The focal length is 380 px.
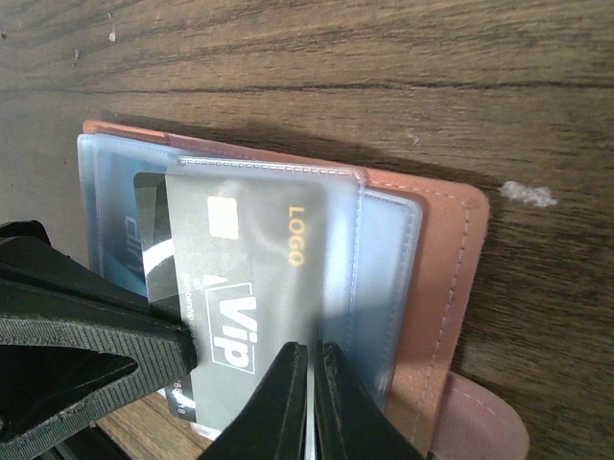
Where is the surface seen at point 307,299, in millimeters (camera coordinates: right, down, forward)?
(1, 17, 93)

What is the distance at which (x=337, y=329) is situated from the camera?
92 mm

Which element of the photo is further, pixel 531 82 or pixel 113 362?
pixel 113 362

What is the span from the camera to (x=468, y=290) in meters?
0.075

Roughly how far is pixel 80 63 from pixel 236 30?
0.102 metres

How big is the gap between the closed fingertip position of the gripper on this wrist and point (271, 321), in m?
0.015

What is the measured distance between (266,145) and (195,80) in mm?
38

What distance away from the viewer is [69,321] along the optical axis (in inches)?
4.10

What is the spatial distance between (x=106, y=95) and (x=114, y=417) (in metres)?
0.161

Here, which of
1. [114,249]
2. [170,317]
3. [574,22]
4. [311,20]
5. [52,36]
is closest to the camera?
[574,22]

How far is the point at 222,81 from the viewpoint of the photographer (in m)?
0.115

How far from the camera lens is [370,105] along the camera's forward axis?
87 mm

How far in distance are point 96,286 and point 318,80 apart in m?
0.093

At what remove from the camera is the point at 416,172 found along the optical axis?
0.082 metres

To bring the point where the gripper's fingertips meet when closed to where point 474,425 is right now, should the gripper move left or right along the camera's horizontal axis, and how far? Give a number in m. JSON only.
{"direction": "right", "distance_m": 0.035}

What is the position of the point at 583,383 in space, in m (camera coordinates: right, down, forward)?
(0.052, 0.029, 0.069)

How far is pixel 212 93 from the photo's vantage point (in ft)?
0.387

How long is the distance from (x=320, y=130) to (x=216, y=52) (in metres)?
0.047

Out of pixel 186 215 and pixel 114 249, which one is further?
pixel 114 249

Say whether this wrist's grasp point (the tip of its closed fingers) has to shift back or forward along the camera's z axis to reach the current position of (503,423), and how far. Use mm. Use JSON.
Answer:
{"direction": "back", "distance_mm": 18}

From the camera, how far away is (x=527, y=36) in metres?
0.067

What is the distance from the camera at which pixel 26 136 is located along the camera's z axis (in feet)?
0.717

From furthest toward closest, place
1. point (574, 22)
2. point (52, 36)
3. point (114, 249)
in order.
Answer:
point (52, 36), point (114, 249), point (574, 22)

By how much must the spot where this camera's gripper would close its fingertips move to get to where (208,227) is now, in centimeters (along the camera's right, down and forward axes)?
(-2.7, -3.5, 0.5)

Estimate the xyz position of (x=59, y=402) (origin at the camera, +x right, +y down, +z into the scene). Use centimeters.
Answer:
(-7.9, 5.6, 11.9)

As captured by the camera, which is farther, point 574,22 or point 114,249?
point 114,249

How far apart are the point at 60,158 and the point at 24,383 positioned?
4.64 inches
